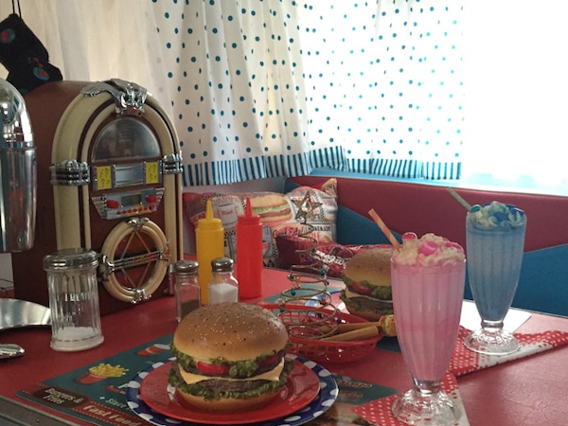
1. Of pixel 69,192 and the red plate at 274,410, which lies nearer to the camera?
The red plate at 274,410.
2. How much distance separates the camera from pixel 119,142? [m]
1.472 m.
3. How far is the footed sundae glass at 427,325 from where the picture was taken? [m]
1.051 m.
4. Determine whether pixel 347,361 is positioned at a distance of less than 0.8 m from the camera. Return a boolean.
False
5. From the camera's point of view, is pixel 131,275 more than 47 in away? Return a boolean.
True
